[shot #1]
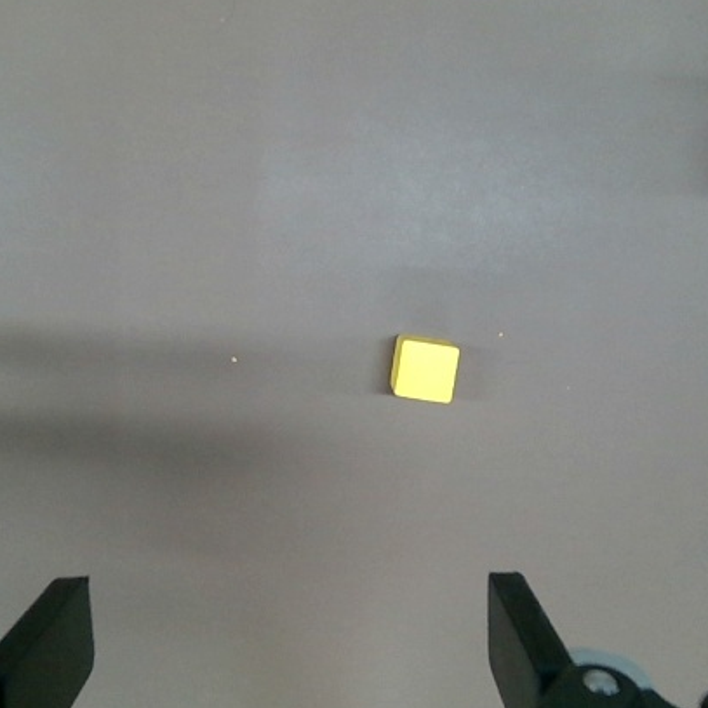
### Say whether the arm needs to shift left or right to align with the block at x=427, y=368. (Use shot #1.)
right

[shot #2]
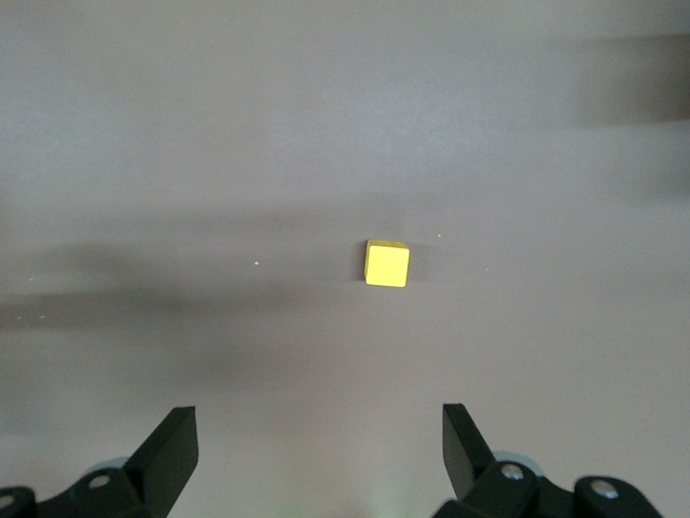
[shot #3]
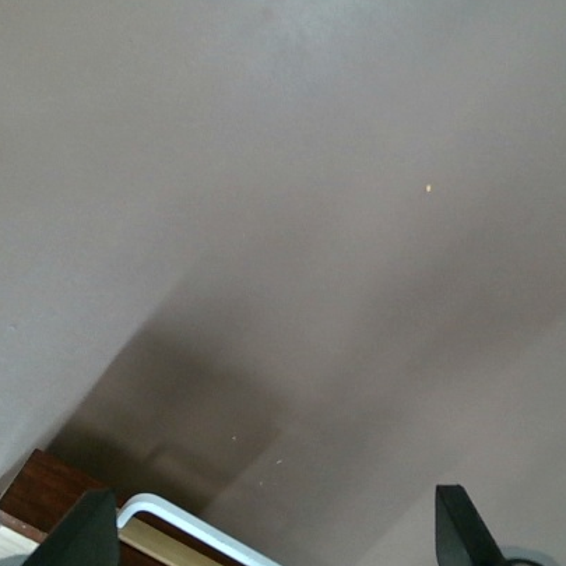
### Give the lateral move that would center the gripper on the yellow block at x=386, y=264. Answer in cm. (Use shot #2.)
right: 6.2 centimetres

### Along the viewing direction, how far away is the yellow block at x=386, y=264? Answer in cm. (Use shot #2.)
51.8 centimetres

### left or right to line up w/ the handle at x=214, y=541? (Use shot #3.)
left

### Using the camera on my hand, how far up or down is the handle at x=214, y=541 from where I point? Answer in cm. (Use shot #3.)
down: 15.9 centimetres

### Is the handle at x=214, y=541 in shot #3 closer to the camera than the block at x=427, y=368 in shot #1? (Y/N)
Y

